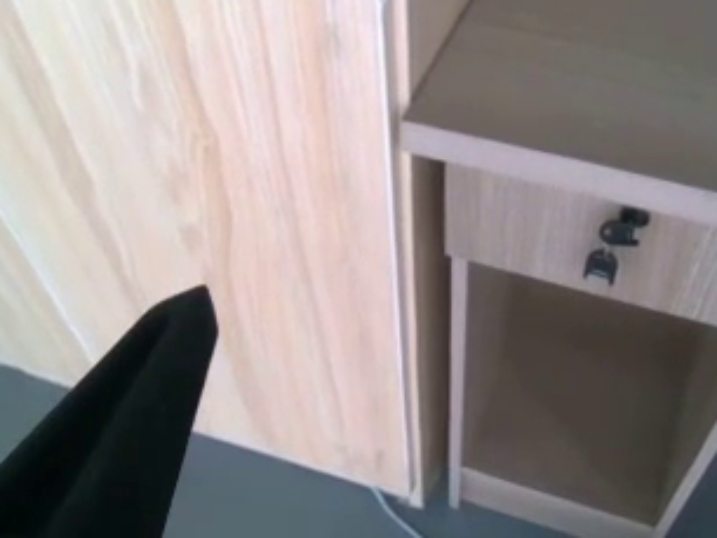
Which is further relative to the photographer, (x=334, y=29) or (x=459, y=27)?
(x=459, y=27)

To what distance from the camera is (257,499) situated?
112.8 centimetres

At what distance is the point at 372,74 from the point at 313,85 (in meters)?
0.051

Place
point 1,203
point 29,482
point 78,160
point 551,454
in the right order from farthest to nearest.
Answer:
point 551,454
point 1,203
point 78,160
point 29,482

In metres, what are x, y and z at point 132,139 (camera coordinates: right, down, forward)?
(-0.194, -0.110, 0.693)

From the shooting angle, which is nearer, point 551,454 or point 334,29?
point 334,29

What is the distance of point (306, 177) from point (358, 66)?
12.7 centimetres

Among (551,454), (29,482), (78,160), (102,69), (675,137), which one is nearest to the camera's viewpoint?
(29,482)

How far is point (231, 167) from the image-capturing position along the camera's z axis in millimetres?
663

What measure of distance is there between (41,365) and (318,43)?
32.61 inches

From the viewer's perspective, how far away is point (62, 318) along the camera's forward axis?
1017mm

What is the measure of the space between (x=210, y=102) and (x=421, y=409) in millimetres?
428

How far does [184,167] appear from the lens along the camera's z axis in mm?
690

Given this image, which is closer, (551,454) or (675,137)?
(675,137)

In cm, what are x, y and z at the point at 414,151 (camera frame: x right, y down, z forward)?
(4.2, -8.4, 56.0)

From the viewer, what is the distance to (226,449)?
3.904 ft

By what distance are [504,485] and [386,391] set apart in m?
0.268

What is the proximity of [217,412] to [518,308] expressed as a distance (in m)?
0.466

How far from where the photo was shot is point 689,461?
2.593ft

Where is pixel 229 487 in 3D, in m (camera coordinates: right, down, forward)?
(-0.195, 0.332, 1.145)

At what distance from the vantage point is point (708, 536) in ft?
3.306

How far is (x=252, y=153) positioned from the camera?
64.0cm

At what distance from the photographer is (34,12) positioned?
0.627 metres
